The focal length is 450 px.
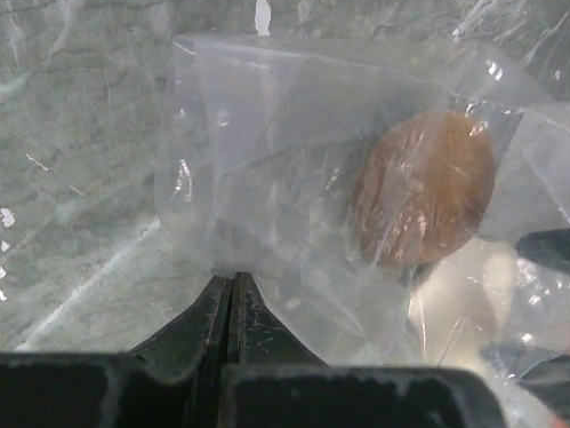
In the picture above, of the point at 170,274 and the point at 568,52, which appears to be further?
the point at 568,52

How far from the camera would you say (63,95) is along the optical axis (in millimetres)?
144

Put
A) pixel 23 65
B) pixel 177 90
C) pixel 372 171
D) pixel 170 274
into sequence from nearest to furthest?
pixel 23 65
pixel 177 90
pixel 170 274
pixel 372 171

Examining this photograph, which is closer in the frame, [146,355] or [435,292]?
[146,355]

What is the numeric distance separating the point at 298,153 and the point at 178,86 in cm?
5.8

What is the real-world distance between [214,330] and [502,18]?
0.199 meters

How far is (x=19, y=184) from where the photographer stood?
14.7cm

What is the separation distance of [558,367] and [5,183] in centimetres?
22.3

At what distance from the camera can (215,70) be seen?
0.166 meters

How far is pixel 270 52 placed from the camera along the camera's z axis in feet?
0.565

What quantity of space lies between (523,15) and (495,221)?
0.106 m

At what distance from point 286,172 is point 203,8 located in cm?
7.2

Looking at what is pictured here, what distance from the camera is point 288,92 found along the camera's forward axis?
0.597 feet

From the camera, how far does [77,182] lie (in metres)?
0.155

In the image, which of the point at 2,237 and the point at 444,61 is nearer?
the point at 2,237

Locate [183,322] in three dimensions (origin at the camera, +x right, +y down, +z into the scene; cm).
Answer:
(-2.2, 2.4, 9.6)

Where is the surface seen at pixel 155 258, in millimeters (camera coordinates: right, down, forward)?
(-52, 18, 178)

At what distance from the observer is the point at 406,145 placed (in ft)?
0.680

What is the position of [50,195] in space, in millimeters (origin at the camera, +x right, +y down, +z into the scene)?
(-83, -7, 153)

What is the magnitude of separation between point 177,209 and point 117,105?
0.047 metres

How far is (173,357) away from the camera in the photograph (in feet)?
0.253

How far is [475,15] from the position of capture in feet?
0.671

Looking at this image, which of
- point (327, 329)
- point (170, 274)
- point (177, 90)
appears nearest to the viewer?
point (177, 90)
